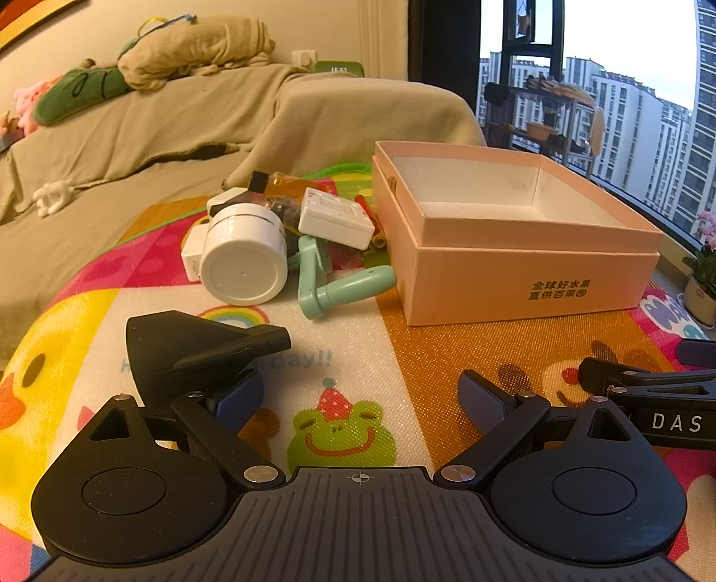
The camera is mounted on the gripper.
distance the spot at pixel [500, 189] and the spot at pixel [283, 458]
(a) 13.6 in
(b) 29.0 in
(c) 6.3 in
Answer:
(a)
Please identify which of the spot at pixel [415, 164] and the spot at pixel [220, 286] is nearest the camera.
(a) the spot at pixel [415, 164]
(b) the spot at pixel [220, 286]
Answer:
(b)
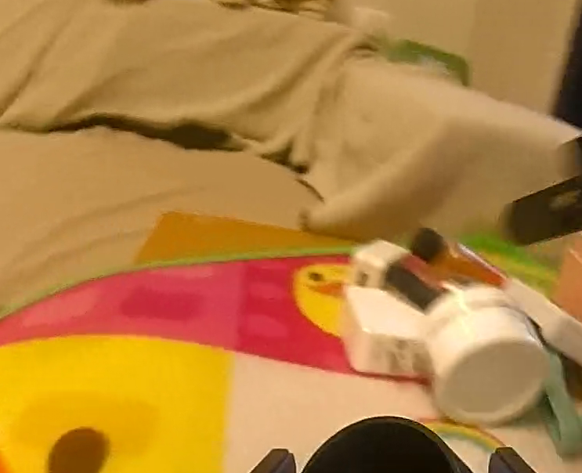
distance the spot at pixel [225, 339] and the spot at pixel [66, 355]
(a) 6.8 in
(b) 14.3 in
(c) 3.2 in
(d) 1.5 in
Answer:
(c)
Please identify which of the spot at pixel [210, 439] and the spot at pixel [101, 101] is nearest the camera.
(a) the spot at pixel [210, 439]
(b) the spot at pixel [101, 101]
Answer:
(a)
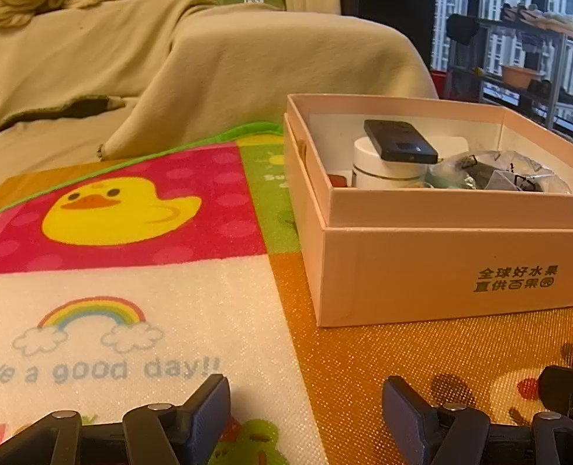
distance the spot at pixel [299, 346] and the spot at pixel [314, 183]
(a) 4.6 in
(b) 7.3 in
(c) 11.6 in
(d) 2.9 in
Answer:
(d)
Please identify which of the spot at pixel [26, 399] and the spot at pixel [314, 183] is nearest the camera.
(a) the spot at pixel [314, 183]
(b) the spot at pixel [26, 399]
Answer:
(b)
